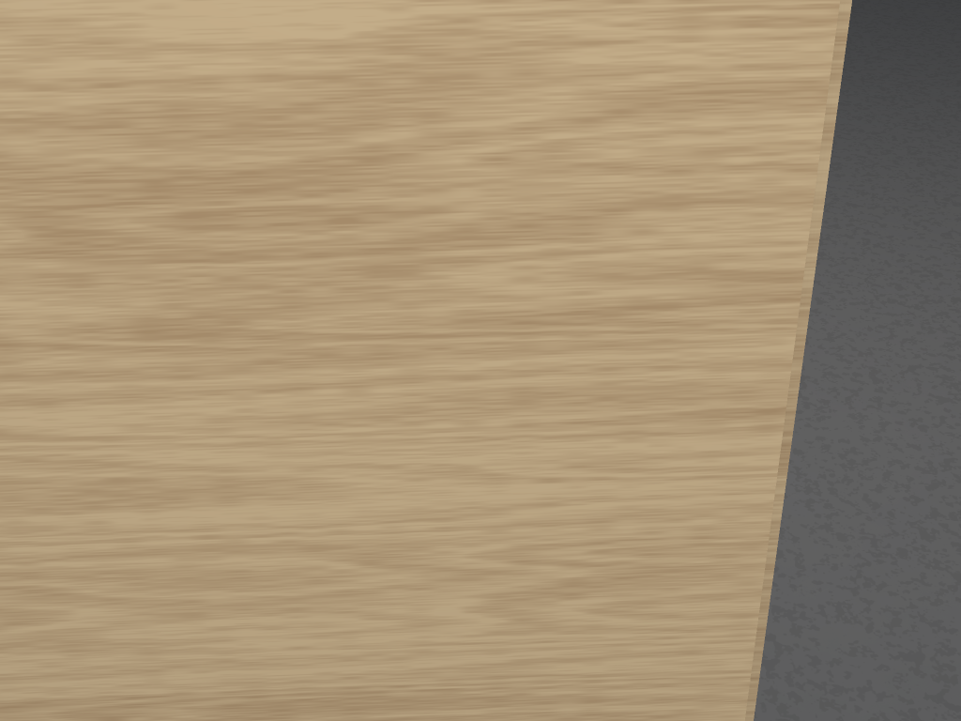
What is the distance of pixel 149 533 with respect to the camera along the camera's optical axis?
0.591 metres

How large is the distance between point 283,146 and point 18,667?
0.299 m

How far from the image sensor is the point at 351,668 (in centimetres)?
63.9

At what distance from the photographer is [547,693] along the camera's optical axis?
2.143 ft

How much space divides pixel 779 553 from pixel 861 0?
1690 mm

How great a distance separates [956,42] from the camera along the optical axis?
2275mm

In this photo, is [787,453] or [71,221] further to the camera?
[787,453]

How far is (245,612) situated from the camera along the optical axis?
617mm

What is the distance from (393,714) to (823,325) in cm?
91.4

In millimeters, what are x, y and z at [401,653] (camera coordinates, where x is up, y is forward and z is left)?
(-141, 635, 38)

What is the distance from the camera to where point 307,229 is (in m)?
0.517

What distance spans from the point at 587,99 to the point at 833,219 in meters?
1.247

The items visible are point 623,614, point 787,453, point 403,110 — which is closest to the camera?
point 403,110

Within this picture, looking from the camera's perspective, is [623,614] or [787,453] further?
[623,614]

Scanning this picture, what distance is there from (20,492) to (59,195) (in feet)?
0.477

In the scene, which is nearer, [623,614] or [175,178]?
[175,178]

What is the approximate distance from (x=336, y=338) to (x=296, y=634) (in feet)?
0.537

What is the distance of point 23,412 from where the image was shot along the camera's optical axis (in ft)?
1.821

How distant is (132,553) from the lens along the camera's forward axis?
0.596m

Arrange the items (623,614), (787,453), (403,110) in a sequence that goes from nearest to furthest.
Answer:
(403,110) < (787,453) < (623,614)

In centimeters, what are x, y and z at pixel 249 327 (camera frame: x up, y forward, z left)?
(1.4, 53.9, 9.4)

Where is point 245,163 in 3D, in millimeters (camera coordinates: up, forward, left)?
(75, 502, 89)

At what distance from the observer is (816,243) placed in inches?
21.05
